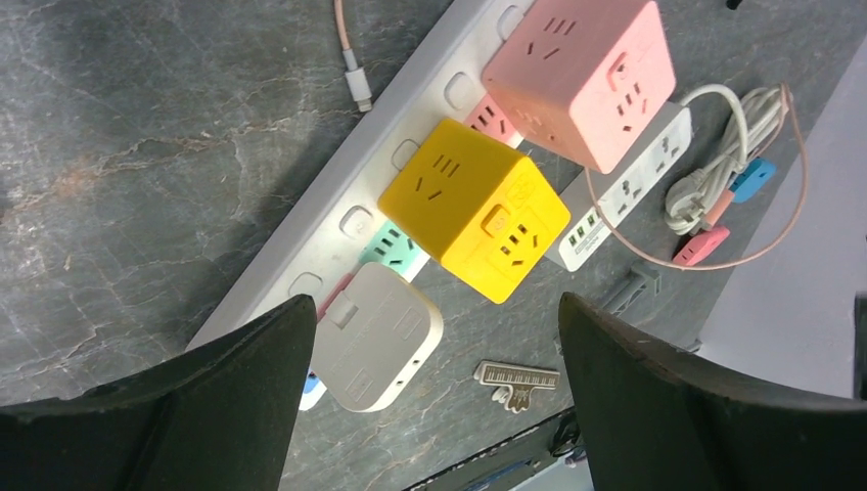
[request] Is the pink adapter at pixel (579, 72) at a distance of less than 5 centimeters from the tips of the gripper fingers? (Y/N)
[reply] N
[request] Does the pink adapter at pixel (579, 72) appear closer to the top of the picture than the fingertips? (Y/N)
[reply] Y
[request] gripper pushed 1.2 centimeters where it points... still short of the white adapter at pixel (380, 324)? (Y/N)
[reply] Y
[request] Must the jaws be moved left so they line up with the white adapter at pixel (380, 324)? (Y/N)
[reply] Y
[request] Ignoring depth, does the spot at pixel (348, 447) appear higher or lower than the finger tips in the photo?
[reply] lower
